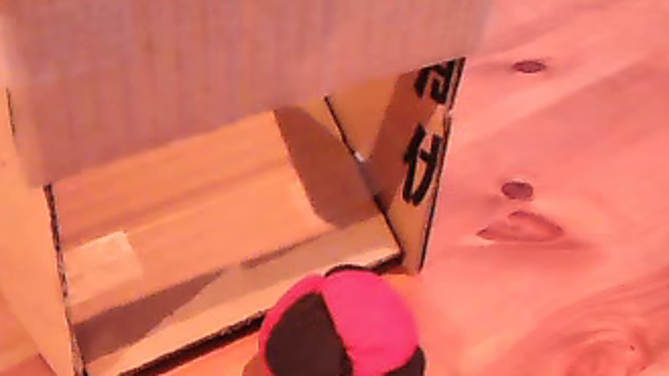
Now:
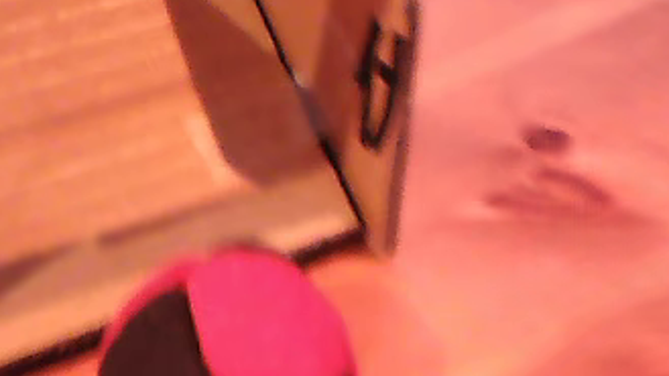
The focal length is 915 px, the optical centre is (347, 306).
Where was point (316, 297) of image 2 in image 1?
[395, 296]
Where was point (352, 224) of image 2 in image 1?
[396, 251]
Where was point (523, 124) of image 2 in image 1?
[500, 179]
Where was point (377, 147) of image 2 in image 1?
[415, 202]
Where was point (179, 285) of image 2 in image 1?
[315, 289]
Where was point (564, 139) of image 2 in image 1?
[529, 189]
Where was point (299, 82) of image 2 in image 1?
[360, 159]
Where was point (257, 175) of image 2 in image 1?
[335, 220]
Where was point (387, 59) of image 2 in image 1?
[427, 149]
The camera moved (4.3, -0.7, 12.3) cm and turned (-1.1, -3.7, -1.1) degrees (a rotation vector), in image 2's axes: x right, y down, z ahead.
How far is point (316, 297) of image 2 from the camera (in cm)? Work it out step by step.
In image 1: (395, 296)
Lens distortion: small
With the camera's turn undone = (395, 296) rotated by (1.1, 3.7, 1.1) degrees = (455, 280)
Disparity in x = 455 - 316 = 139 px
Pixels from centre = 455 - 347 = 108 px
Depth = (focal length × move right - pixels from centre × move ahead) / disparity = (915 × 4.3 - 108 × 12.3) / 139 = (3934.5 - 1328.4) / 139 = 2606.1 / 139 = 18.7 cm
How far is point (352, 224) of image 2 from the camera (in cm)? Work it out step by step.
In image 1: (396, 251)
Lens distortion: small
With the camera's turn undone = (396, 251) rotated by (1.1, 3.7, 1.1) degrees = (457, 235)
Disparity in x = 457 - 352 = 105 px
Pixels from centre = 457 - 347 = 110 px
Depth = (focal length × move right - pixels from centre × move ahead) / disparity = (915 × 4.3 - 110 × 12.3) / 105 = (3934.5 - 1353) / 105 = 2581.5 / 105 = 24.6 cm
